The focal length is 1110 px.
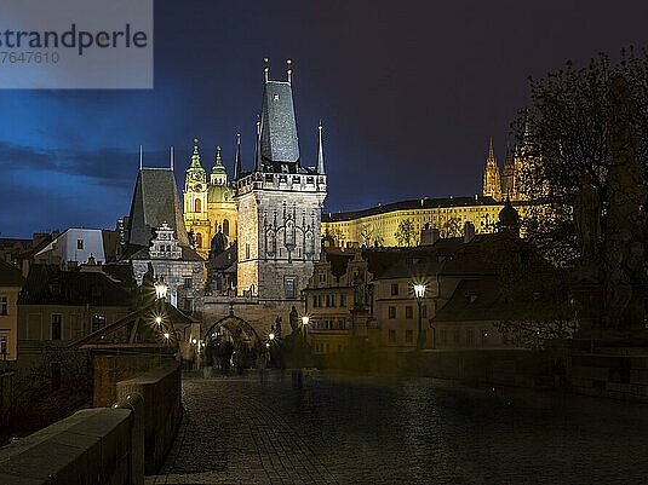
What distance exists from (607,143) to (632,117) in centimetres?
181

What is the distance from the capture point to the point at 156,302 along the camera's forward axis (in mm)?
43531

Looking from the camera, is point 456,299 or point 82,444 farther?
point 456,299

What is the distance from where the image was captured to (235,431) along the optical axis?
18.7 m

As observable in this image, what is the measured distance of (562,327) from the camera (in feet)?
120

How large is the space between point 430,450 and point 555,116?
858 inches

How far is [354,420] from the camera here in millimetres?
20214

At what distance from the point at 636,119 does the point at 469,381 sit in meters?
9.14

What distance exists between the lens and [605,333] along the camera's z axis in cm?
2521

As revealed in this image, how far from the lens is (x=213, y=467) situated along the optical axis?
44.9 feet

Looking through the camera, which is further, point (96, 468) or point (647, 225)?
point (647, 225)

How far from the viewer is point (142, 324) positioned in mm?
54804

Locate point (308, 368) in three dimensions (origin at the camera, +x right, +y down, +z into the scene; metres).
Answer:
(-0.92, 7.38, 65.14)

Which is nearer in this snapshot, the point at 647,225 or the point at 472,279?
the point at 647,225

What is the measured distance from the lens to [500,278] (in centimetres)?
3642

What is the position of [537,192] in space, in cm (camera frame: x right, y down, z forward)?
(680, -158, 3541)

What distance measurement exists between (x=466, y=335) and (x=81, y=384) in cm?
3070

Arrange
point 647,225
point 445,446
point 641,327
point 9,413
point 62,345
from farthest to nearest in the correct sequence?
point 62,345, point 9,413, point 647,225, point 641,327, point 445,446

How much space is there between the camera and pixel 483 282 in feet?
252

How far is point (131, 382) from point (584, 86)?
2444 centimetres

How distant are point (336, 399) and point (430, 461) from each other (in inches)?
531

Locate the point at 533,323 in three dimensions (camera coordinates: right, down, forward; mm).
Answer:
(7504, 2906, 39745)

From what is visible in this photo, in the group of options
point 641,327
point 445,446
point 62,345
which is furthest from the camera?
point 62,345
